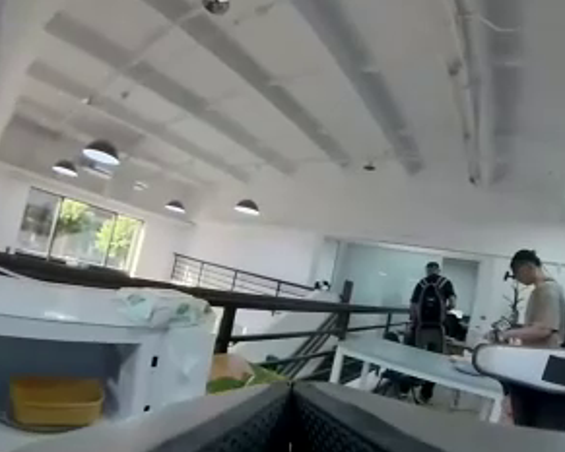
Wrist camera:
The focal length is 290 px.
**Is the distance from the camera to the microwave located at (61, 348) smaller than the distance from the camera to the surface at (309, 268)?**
yes

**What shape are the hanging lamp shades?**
Rounded domes

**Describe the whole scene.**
This is a tilted view of a bright indoor space with a white beamed ceiling, hanging lamps, dark railings and a window with greenery outside. A white, open appliance-like box holding a yellow container is on the left. On the right, two people stand near a light-coloured table, one of them wearing a backpack.

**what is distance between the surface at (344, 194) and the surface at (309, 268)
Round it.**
around 1.7 m

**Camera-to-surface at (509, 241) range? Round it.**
around 4.3 m

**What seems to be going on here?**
Two people are standing around a table, but it isn't clear what task is being done.

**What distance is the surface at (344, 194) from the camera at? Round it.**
around 6.1 m

